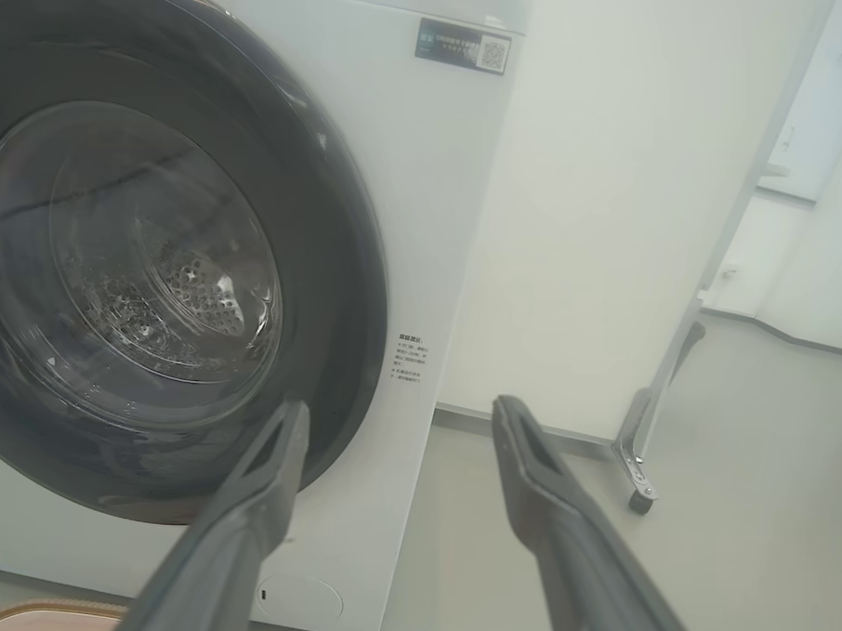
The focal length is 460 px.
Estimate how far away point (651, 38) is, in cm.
72.0
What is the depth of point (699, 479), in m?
1.044
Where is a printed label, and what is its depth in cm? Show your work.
Location: (457, 45)
Edge pixels: (418, 36), (508, 56)
Size in the image = √((508 − 418)² + (56 − 36)²) = 92 px
Physical size ≈ 6.1 cm
Distance = focal length × physical size ÷ size in the image = 460 × 6.1 ÷ 92 = 30.5 cm
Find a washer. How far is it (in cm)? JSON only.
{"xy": [156, 182], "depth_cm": 38.5}
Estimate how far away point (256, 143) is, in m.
0.307
